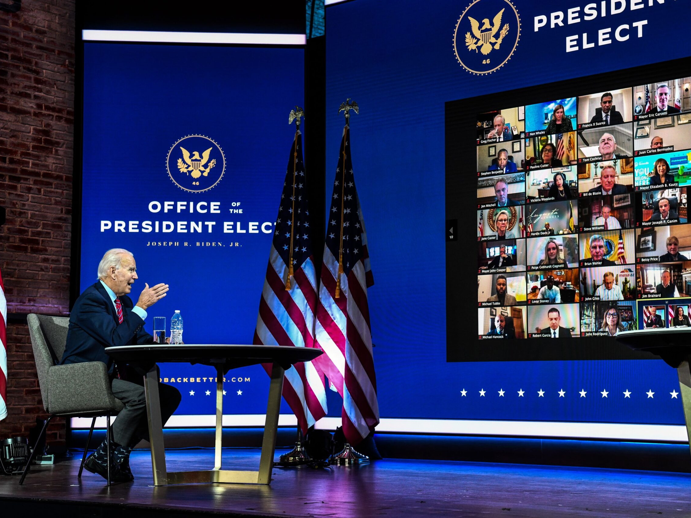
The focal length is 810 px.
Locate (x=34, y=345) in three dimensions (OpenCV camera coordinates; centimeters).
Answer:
(-181, 50, 476)

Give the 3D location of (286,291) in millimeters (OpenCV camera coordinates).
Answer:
(-437, 237, 5983)

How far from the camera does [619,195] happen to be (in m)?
5.44

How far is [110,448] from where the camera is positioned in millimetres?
4355

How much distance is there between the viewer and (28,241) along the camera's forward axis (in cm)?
674

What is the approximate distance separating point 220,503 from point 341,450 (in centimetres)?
239

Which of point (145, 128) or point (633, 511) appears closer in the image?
point (633, 511)

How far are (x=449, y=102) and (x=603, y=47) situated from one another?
1221 mm

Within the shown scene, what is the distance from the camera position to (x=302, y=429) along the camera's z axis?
19.1 feet

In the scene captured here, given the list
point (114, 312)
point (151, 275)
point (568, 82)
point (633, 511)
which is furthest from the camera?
point (151, 275)

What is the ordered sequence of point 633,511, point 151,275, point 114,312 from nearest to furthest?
point 633,511
point 114,312
point 151,275

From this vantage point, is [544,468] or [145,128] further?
[145,128]

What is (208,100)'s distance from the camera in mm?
7171

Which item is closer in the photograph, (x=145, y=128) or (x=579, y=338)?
(x=579, y=338)

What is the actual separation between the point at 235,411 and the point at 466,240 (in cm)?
246

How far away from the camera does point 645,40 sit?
5.47 meters

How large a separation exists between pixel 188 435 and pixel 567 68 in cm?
420

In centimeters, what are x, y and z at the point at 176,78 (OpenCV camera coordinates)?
(-148, -159, 716)

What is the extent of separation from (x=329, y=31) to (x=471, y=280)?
2.54 metres

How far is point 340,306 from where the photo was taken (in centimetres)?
592

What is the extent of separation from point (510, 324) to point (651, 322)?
1.00 metres

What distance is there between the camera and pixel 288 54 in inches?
283

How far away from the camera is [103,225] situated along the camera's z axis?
6939 millimetres
